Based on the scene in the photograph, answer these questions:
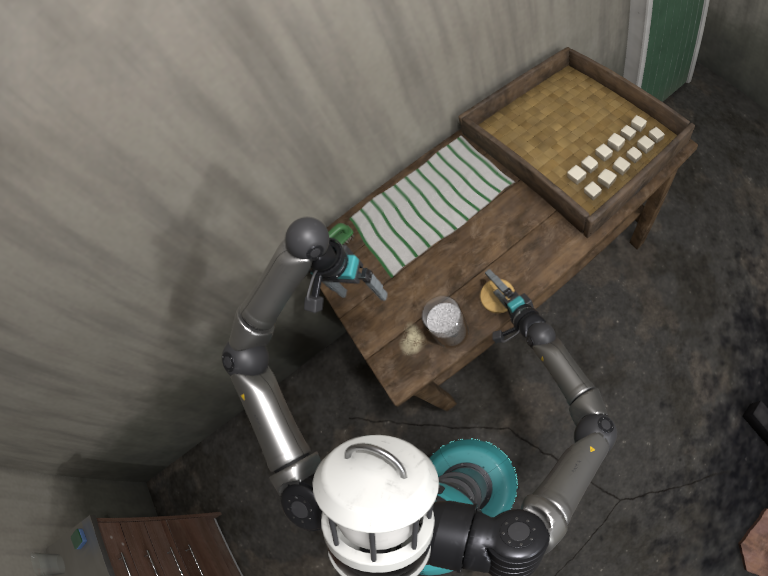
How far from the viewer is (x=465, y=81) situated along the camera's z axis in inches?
48.54

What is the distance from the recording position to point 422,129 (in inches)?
51.57

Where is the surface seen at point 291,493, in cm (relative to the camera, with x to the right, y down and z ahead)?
(-15.9, 35.3, 59.7)

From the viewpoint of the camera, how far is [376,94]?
1.101 m

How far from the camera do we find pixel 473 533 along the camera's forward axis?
1.610 feet

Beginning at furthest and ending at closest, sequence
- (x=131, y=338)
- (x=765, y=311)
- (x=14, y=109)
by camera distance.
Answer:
(x=765, y=311), (x=131, y=338), (x=14, y=109)

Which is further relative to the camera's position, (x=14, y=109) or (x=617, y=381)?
(x=617, y=381)

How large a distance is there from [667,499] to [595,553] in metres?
0.399

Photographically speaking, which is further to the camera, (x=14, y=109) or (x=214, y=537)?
(x=214, y=537)

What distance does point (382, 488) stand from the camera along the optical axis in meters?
0.348

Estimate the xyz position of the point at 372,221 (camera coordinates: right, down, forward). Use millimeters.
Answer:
(-40, -230, 1342)

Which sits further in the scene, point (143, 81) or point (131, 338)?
point (131, 338)

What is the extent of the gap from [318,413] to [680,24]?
9.829ft

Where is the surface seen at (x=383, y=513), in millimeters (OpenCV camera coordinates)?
(0, 213, 328)

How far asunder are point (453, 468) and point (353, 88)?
1.286m

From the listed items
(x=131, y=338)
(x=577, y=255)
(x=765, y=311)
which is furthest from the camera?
(x=765, y=311)

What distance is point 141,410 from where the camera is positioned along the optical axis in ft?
5.150

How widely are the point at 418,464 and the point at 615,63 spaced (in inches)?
85.10

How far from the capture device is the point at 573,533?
1332mm

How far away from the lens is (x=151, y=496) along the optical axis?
2.076 m

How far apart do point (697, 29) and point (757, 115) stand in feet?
2.557

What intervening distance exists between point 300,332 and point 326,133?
1.020 metres

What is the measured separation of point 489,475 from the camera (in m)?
1.224
